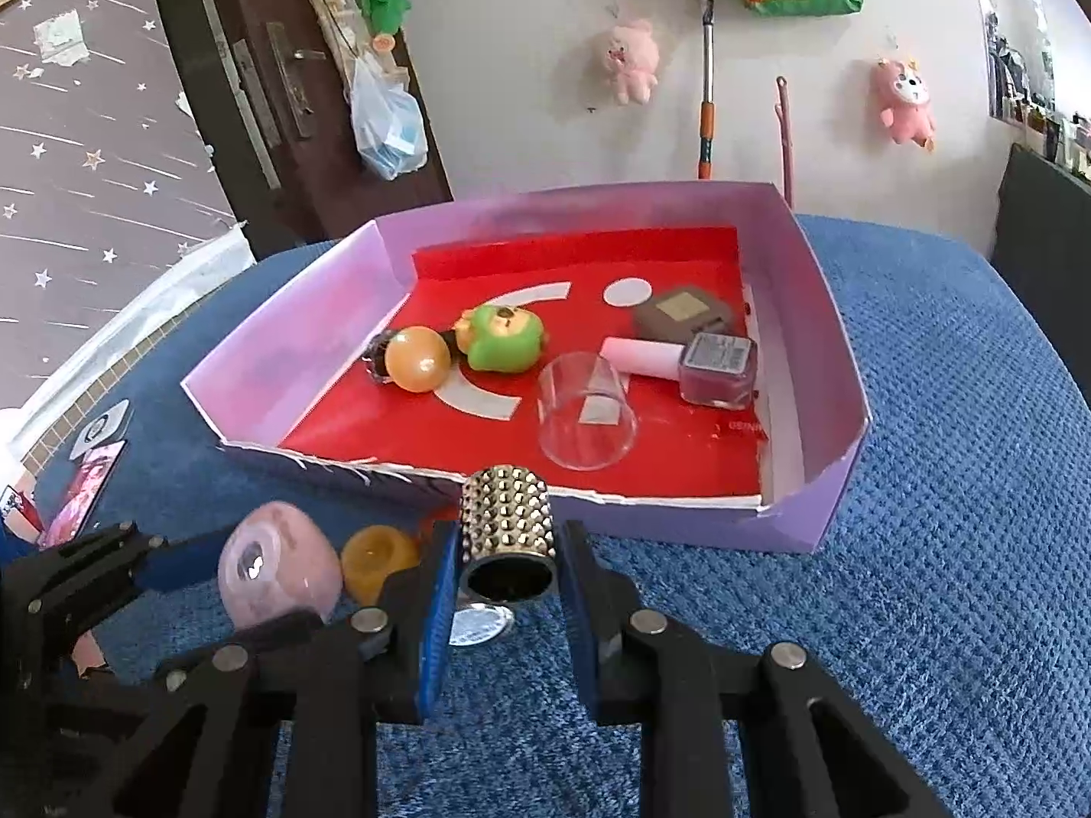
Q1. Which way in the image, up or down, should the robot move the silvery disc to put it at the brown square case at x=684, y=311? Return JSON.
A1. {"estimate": "up"}

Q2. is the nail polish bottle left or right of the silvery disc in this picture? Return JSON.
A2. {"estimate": "right"}

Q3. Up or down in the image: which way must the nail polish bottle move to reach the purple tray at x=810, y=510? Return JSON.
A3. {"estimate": "down"}

